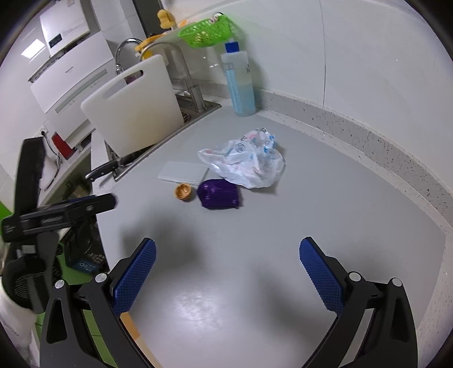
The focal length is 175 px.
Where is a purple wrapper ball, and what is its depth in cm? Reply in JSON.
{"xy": [220, 194], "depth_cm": 28.0}
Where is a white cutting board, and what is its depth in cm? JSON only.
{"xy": [136, 110], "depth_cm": 38.6}
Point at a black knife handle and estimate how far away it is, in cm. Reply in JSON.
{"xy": [103, 170], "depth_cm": 40.9}
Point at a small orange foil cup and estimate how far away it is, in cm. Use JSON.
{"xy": [184, 192], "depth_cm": 31.5}
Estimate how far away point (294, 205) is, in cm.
26.4
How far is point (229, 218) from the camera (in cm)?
27.6
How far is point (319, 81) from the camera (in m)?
0.273
